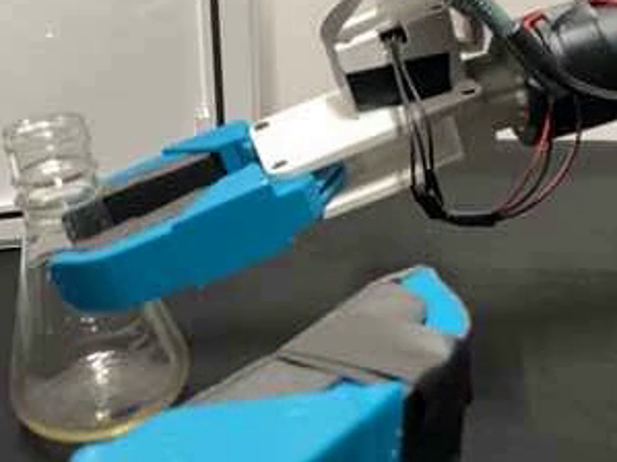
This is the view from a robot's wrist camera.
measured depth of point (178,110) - 638 mm.
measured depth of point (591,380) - 460 mm.
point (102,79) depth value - 617 mm.
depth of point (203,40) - 624 mm.
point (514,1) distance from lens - 773 mm.
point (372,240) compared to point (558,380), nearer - Point (558,380).
